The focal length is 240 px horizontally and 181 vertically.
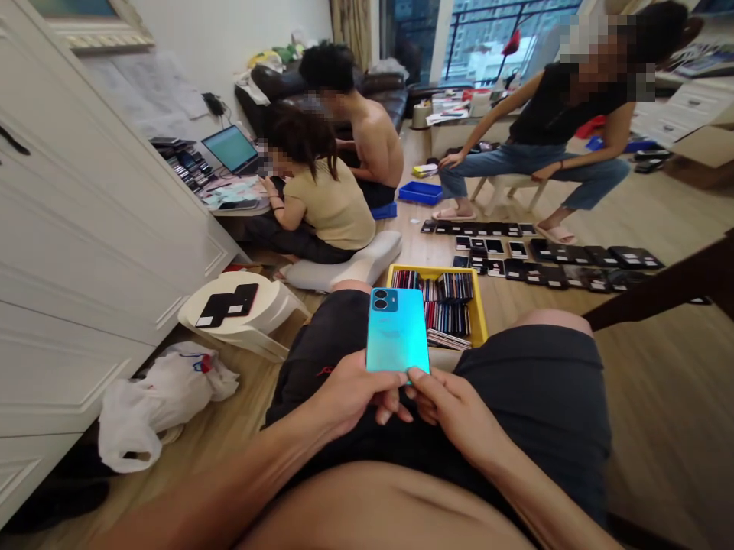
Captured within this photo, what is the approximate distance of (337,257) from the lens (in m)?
1.05

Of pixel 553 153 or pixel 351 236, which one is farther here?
pixel 553 153

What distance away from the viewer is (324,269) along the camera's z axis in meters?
1.09

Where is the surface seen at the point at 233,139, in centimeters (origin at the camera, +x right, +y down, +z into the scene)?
(-73.2, -98.5, 124.7)

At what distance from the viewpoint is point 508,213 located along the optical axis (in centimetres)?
156.7

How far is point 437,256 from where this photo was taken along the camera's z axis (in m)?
1.32

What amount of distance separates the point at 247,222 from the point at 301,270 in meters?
0.36

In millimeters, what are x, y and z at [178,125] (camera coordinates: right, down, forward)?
(-908, -953, 1073)

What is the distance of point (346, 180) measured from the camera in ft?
2.85

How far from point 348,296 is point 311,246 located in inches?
24.20

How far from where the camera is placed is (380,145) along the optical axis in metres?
1.06

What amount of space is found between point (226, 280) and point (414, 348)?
75.0 centimetres

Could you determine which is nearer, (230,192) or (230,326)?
(230,326)

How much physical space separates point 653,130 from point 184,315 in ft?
10.67

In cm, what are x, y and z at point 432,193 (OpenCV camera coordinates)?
(43.4, -73.9, 166.2)

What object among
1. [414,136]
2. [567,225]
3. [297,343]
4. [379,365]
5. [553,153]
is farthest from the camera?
[414,136]

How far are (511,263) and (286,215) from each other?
3.660 feet

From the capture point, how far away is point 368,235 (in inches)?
42.41

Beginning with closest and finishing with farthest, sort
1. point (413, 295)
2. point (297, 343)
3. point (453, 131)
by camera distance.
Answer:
point (413, 295)
point (297, 343)
point (453, 131)

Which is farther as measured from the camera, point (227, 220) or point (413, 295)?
point (227, 220)

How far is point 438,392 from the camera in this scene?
25.4 cm

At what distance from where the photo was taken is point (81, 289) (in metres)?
0.62

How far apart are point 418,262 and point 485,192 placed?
0.95 m
